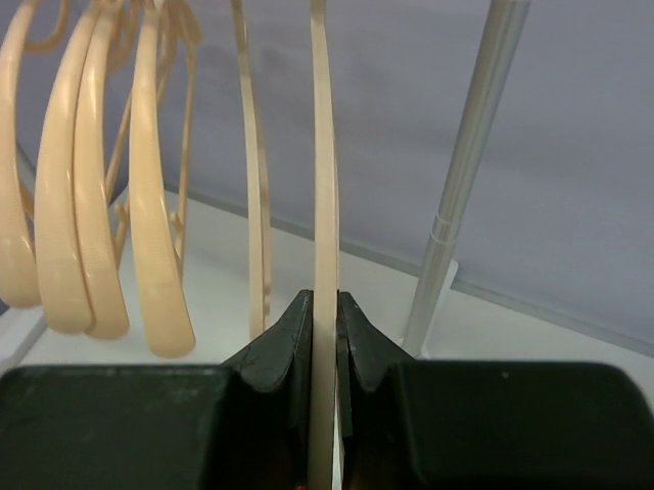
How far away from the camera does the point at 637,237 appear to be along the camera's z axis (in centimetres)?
47.3

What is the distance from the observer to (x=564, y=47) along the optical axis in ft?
1.230

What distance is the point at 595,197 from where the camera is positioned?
462 millimetres

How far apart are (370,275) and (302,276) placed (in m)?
0.105

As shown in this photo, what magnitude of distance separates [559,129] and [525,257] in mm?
200

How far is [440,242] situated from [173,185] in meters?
0.586

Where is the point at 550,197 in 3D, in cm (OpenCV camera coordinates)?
(27.6, -5.6, 48.6)

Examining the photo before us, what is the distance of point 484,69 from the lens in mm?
234

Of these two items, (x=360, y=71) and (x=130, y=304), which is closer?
(x=360, y=71)

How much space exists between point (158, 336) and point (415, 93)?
0.387 m

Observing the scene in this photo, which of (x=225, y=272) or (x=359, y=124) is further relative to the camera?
(x=225, y=272)

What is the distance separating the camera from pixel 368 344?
9.2cm

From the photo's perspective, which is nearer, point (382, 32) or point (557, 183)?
point (382, 32)

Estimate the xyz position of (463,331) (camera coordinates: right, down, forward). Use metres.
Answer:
(0.199, 0.125, 0.570)

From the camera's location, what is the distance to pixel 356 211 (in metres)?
0.635

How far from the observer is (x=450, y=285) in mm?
603

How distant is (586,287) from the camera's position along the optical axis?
0.554 meters
